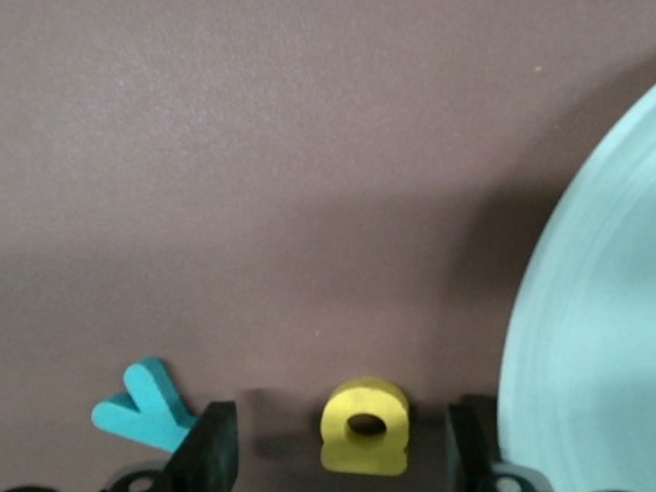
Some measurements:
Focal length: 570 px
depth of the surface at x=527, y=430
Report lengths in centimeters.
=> 13.2 cm.
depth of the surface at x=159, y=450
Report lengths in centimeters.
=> 17.5 cm.
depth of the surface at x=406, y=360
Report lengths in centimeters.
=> 15.9 cm.
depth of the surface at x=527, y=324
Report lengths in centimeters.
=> 12.5 cm.
